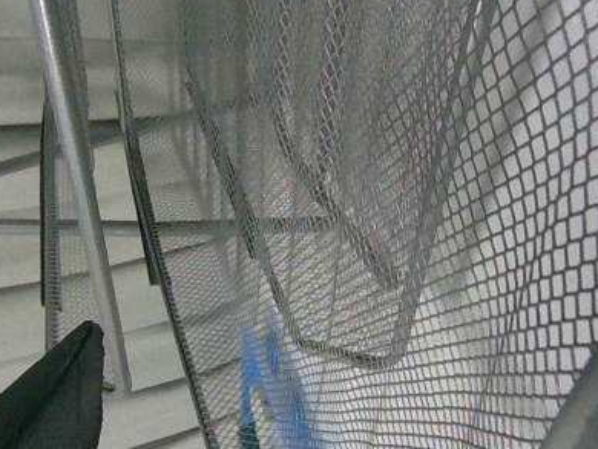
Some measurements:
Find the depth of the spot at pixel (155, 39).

About 0.491 meters.

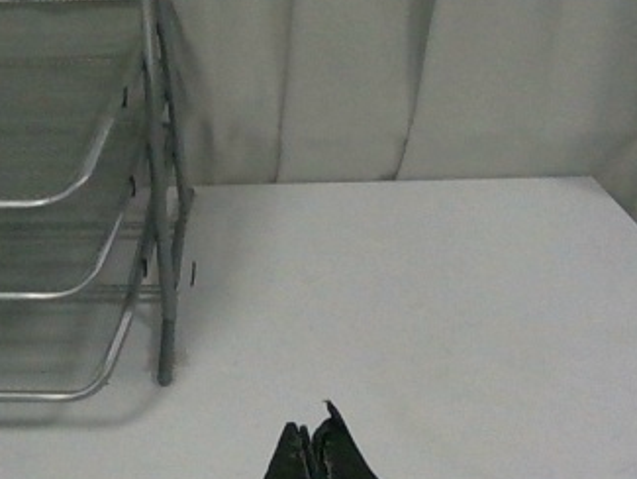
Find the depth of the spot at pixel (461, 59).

About 0.711 meters.

